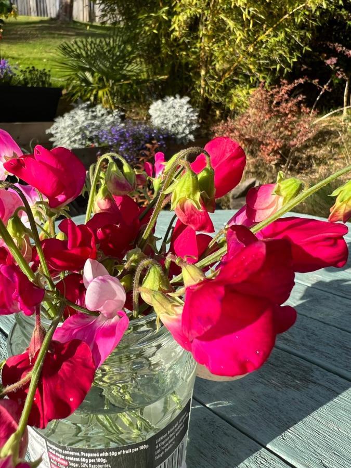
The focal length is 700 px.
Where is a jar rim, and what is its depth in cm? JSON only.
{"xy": [48, 321], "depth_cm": 28.7}
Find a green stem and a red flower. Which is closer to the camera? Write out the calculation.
Green stem: at (35, 235), depth ≈ 27.2 cm
Red flower: at (238, 307), depth ≈ 22.7 cm
Compare the depths: 22.7 < 27.2
Closer to the camera: red flower
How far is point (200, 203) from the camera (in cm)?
27.0
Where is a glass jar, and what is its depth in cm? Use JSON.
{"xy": [123, 388], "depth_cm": 31.4}
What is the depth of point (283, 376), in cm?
46.0
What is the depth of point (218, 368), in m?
0.227
